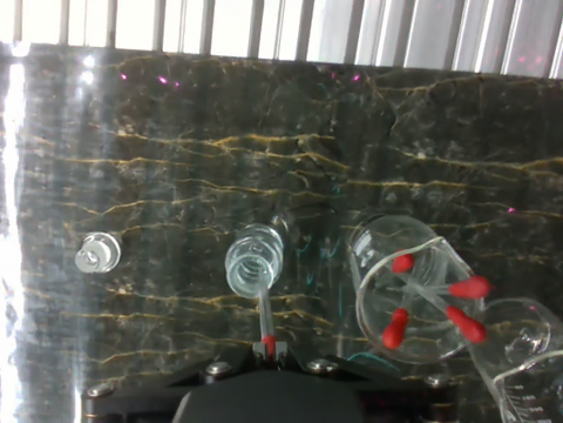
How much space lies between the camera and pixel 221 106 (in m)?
0.445

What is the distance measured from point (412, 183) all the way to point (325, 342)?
0.166m

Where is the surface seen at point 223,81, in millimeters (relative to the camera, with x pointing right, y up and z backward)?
(-48, 108, -440)

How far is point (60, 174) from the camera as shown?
467 mm

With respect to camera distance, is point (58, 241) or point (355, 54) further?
point (58, 241)

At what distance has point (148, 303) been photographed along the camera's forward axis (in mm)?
493

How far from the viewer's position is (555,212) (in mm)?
451

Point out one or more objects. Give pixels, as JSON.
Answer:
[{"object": "tiny clear cap", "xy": [97, 254]}, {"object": "small clear vial", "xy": [255, 259]}, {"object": "dropper", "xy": [265, 320]}]

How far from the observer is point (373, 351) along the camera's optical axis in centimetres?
49.0

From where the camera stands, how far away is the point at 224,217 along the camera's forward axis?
18.46 inches

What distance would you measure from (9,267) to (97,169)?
0.128 m

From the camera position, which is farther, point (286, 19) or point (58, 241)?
point (58, 241)

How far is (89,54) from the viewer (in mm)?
441

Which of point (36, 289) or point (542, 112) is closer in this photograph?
point (542, 112)

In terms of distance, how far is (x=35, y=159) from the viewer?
1.524 feet

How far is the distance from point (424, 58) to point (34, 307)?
0.413m

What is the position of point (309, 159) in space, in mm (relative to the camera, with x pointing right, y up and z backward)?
(24, 45, -452)

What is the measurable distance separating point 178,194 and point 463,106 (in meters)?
0.252
